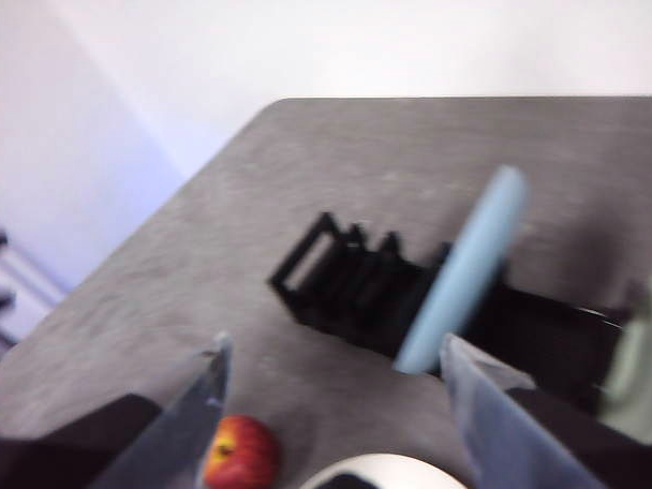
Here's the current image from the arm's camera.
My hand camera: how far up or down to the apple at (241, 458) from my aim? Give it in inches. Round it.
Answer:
10 inches down.
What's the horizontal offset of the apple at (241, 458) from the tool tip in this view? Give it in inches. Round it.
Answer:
3 inches left.
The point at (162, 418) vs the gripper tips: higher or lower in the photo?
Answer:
Lower.
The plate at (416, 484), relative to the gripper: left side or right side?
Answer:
Right.
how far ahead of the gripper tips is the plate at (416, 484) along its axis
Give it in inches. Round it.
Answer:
7 inches.
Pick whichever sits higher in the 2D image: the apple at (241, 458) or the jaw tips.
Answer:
The jaw tips.
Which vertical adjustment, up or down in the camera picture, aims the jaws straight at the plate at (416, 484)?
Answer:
Down.
